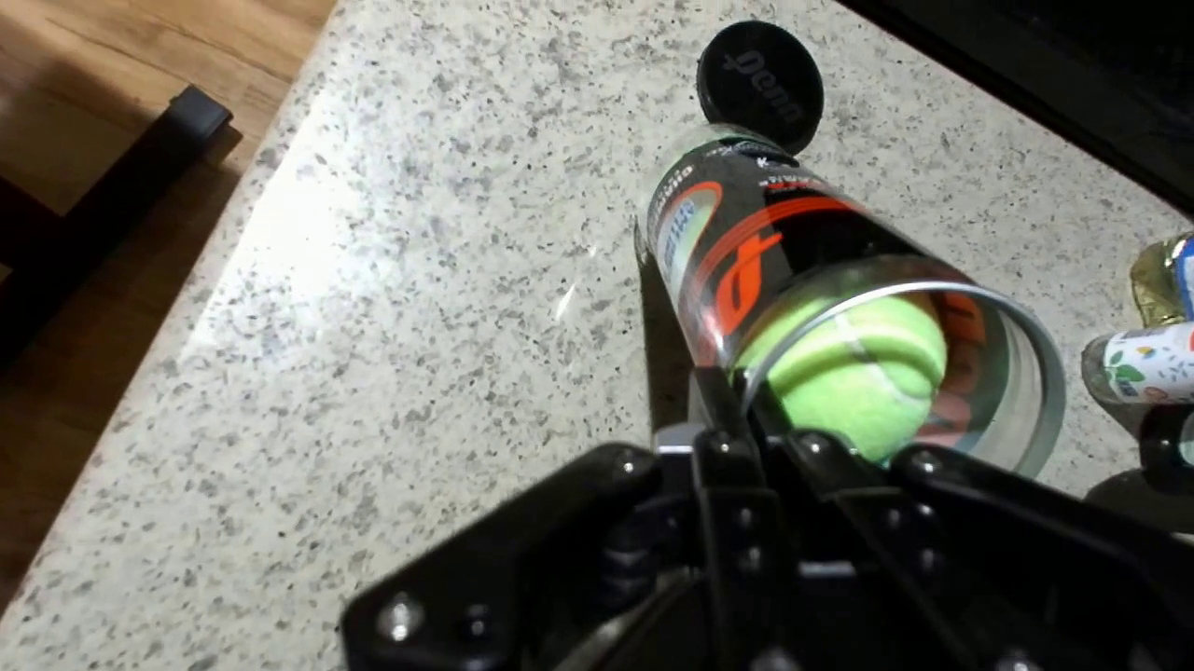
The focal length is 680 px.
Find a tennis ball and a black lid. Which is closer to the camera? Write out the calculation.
Tennis ball: at (867, 390), depth: about 16.4 cm
Black lid: at (760, 89), depth: about 37.9 cm
Comparison: 16.4 < 37.9
Answer: tennis ball
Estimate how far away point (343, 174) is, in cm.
31.1
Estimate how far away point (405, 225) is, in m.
0.317
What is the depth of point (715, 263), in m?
0.192
